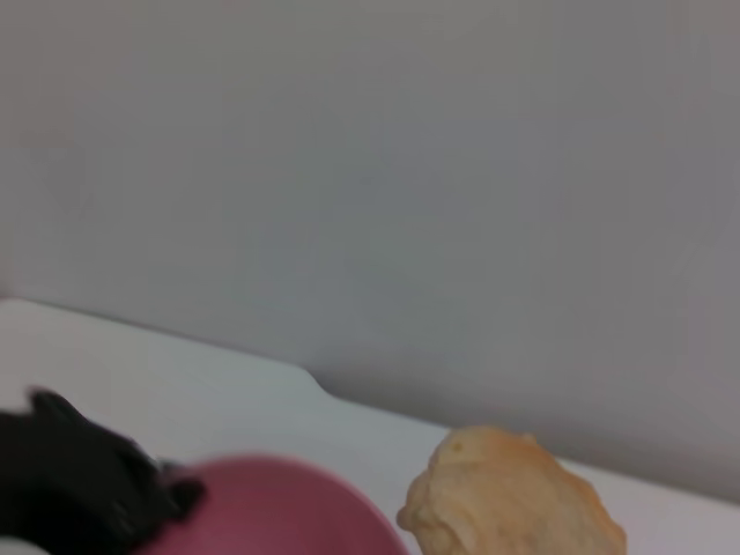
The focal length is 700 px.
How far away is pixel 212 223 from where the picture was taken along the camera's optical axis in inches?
20.07

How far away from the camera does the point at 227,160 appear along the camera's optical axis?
47.0 centimetres

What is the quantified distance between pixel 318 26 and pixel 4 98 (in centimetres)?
26.6

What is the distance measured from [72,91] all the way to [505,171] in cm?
30.3

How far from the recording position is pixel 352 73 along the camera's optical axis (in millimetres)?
400

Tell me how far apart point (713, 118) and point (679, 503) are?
24.2 centimetres

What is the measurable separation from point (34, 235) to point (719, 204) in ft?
1.677

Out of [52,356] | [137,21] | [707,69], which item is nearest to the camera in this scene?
[707,69]

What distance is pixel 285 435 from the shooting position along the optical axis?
1.617 ft

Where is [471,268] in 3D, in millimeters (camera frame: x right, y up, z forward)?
(59, 7, 446)

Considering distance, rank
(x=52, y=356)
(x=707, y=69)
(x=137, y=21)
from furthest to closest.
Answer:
(x=52, y=356) → (x=137, y=21) → (x=707, y=69)

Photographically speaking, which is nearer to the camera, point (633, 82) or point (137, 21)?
point (633, 82)

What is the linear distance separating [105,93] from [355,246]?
19.7cm

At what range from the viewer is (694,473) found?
1.542ft

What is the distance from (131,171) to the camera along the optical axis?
50.8 cm

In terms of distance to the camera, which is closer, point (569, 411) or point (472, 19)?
point (472, 19)

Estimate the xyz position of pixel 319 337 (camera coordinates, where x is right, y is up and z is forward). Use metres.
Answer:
(-0.045, -0.044, 0.536)

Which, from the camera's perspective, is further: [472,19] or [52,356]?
[52,356]

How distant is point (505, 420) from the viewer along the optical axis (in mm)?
512

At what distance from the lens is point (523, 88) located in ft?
1.195

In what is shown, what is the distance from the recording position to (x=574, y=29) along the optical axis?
33.5cm

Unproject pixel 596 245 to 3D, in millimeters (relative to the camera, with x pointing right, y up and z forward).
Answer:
(123, 19, 398)

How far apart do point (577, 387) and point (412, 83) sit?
8.94 inches
